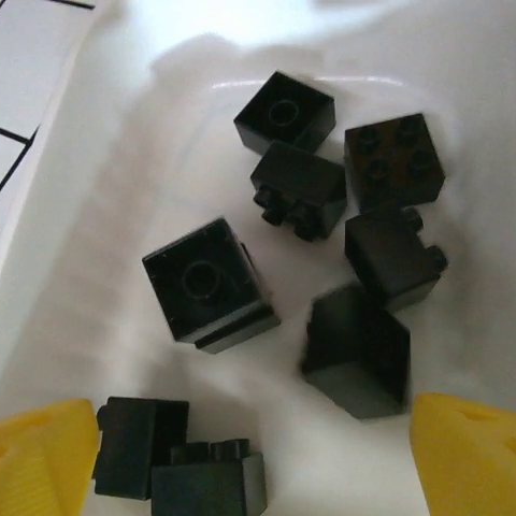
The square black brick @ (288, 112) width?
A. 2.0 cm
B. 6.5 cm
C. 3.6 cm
C
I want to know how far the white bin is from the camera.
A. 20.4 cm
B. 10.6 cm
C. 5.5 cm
A
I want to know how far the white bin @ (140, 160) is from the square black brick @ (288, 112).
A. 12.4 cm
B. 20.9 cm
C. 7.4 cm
C
